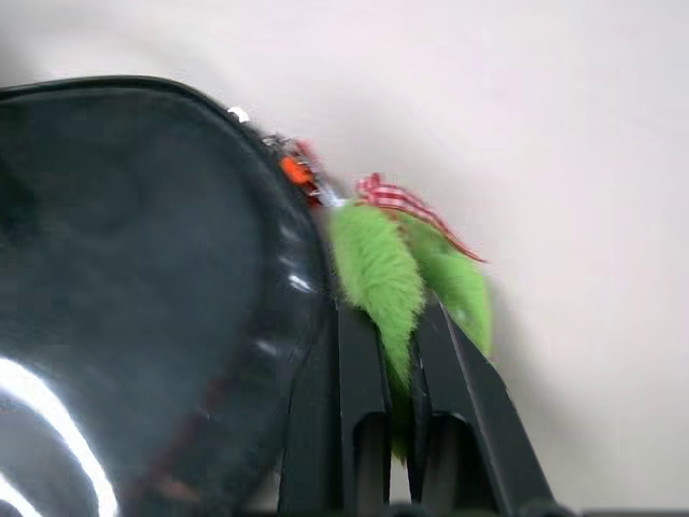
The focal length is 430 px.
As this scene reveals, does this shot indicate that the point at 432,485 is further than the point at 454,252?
No

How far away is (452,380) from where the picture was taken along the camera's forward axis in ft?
0.217

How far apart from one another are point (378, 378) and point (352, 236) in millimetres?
34

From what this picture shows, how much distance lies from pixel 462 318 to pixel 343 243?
33 millimetres

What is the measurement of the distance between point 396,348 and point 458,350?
10 millimetres

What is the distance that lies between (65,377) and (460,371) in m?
0.113

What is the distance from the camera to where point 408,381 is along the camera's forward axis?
71 mm

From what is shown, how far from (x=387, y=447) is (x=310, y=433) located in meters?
0.013

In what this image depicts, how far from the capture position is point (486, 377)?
0.069 m

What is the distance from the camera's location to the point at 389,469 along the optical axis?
6.7 centimetres

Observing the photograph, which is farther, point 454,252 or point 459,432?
point 454,252

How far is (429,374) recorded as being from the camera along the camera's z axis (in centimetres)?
6.7

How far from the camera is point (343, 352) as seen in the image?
2.74 inches

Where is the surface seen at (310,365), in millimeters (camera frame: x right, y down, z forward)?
(-5, 18, 70)

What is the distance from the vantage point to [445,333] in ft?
0.240

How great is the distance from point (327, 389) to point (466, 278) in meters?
0.054

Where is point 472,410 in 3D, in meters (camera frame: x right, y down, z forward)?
(0.020, 0.023, 0.062)

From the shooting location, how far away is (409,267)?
8.1 centimetres

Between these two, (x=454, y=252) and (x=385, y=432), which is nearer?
(x=385, y=432)

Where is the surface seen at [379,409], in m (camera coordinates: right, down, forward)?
(0.006, 0.022, 0.062)

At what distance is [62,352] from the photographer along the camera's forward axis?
123 millimetres
